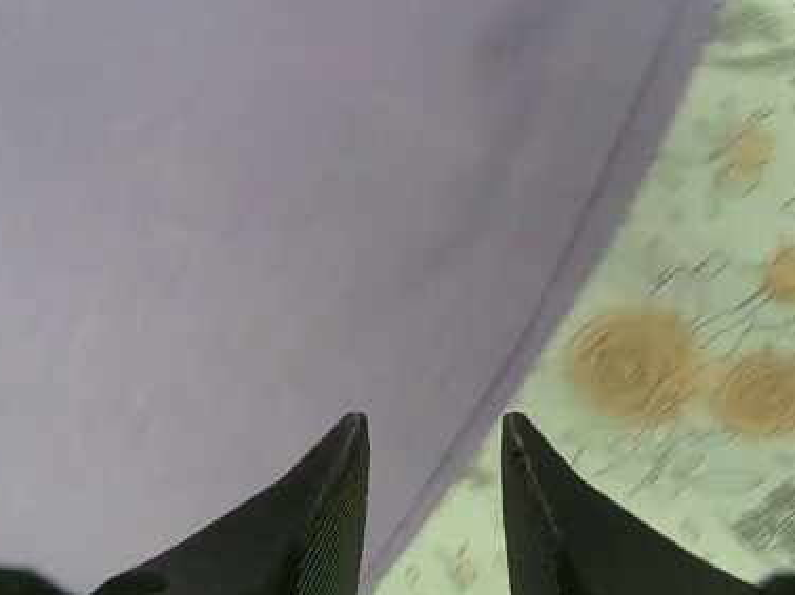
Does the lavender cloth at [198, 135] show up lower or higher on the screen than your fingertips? Higher.
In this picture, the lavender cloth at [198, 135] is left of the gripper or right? Left.
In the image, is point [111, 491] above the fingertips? No.
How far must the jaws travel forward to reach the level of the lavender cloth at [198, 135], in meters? 0.120 meters.
